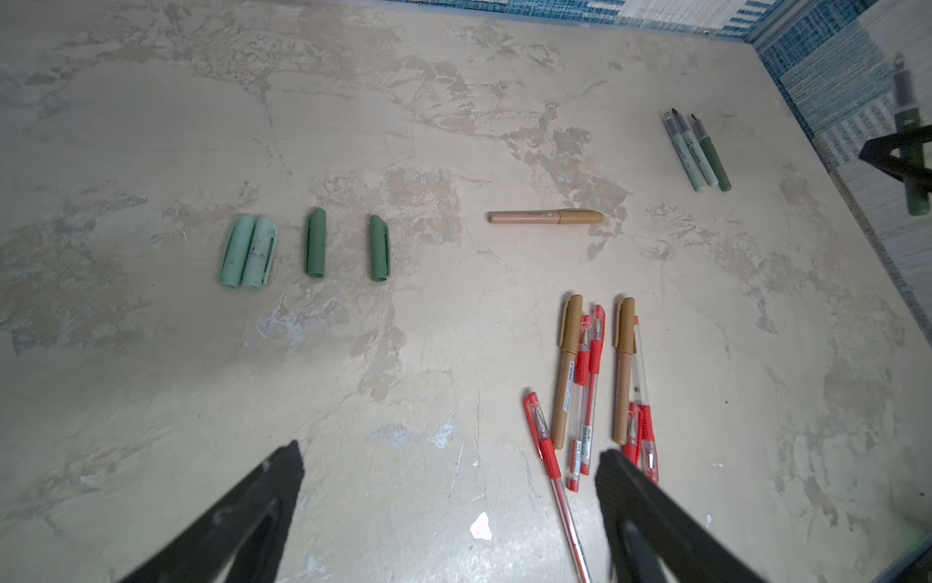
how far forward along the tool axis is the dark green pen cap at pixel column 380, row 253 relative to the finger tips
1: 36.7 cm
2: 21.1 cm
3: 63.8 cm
2
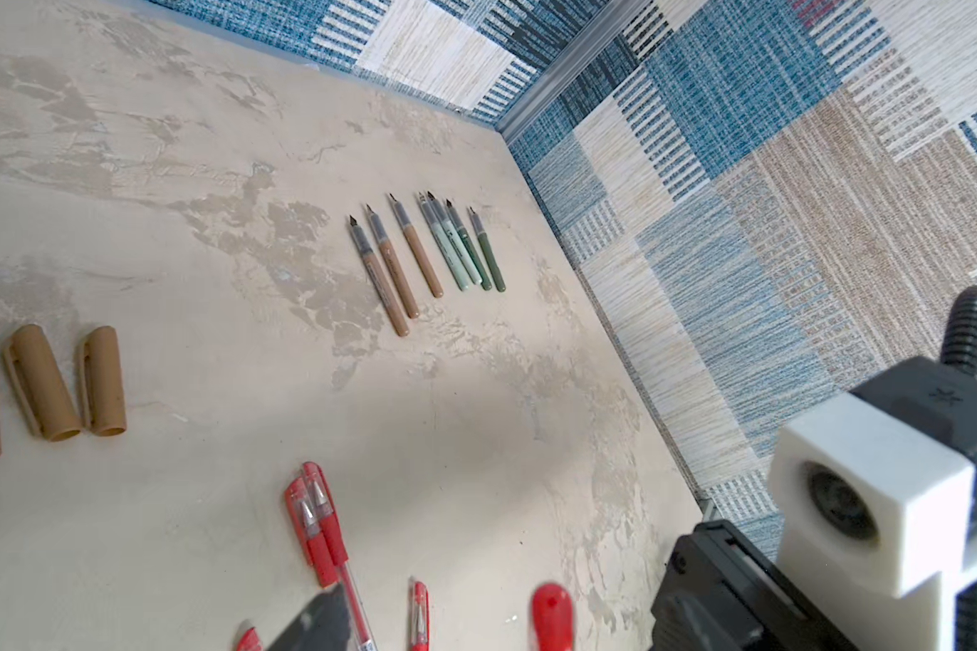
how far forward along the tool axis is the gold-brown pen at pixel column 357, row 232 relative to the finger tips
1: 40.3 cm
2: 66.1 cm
1
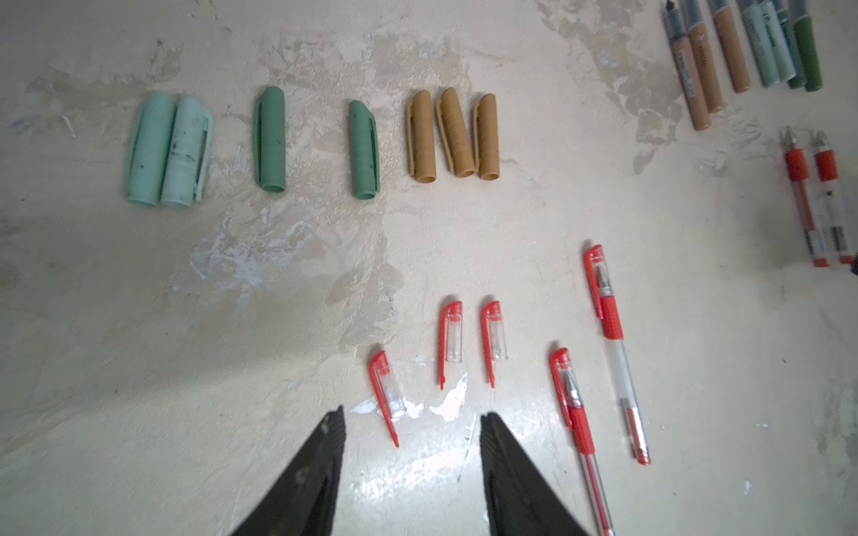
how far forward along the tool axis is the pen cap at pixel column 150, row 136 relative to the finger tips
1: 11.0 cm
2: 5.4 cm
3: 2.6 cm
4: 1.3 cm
1
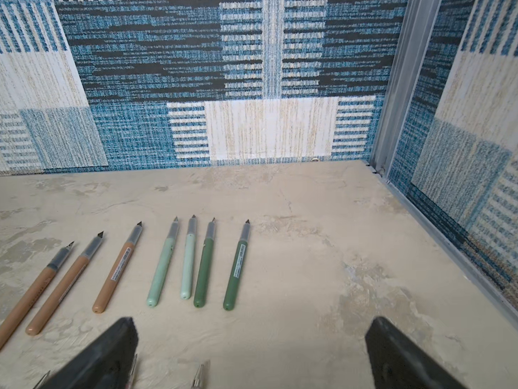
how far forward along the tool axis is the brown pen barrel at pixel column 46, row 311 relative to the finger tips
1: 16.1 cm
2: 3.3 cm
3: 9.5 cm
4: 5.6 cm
3
